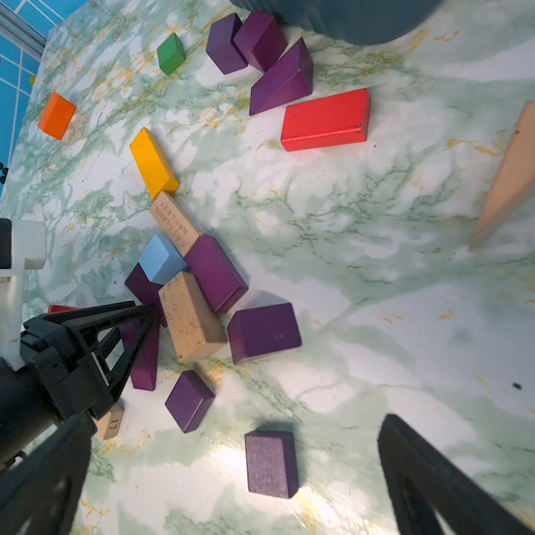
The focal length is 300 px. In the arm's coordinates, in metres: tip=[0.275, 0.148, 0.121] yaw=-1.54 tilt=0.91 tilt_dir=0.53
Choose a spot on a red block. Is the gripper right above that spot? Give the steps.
Red block: at (329, 121)
Going straight down, the gripper lands at: (323, 399)
Offset right in the picture ≈ 0.024 m
Offset up in the picture ≈ 0.170 m
Picture right, in the arm's axes = (cos(yaw), sin(yaw)) = (cos(-1.54), sin(-1.54)) = (0.031, -1.000)
Picture up, in the arm's axes = (-sin(yaw), cos(yaw)) = (1.000, 0.031)
Move = offset right × picture right + offset up × picture up = 0.024 × (0.031, -1.000) + 0.170 × (1.000, 0.031) = (0.171, -0.019) m
Goal = tip + move = (0.275, 0.148) + (0.171, -0.019) = (0.446, 0.129) m
Length of the move = √(0.171² + (-0.019)²) = 0.172 m
Lined up (within 0.02 m)? 0.172 ≥ 0.02, so no
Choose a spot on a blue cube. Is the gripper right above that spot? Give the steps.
Blue cube: at (160, 261)
Going straight down, the gripper lands at: (323, 399)
Offset right in the picture ≈ -0.120 m
Offset up in the picture ≈ 0.096 m
Picture right, in the arm's axes = (cos(yaw), sin(yaw)) = (cos(-1.54), sin(-1.54)) = (0.031, -1.000)
Picture up, in the arm's axes = (-sin(yaw), cos(yaw)) = (1.000, 0.031)
Move = offset right × picture right + offset up × picture up = -0.120 × (0.031, -1.000) + 0.096 × (1.000, 0.031) = (0.092, 0.123) m
Goal = tip + move = (0.275, 0.148) + (0.092, 0.123) = (0.367, 0.271) m
Length of the move = √(0.092² + 0.123²) = 0.154 m
Lined up (within 0.02 m)? 0.154 ≥ 0.02, so no
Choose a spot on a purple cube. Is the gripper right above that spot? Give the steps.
Purple cube: at (219, 279)
Going straight down, the gripper lands at: (323, 399)
Offset right in the picture ≈ -0.070 m
Offset up in the picture ≈ 0.077 m
Picture right, in the arm's axes = (cos(yaw), sin(yaw)) = (cos(-1.54), sin(-1.54)) = (0.031, -1.000)
Picture up, in the arm's axes = (-sin(yaw), cos(yaw)) = (1.000, 0.031)
Move = offset right × picture right + offset up × picture up = -0.070 × (0.031, -1.000) + 0.077 × (1.000, 0.031) = (0.075, 0.072) m
Goal = tip + move = (0.275, 0.148) + (0.075, 0.072) = (0.350, 0.220) m
Length of the move = √(0.075² + 0.072²) = 0.104 m
Lined up (within 0.02 m)? 0.104 ≥ 0.02, so no
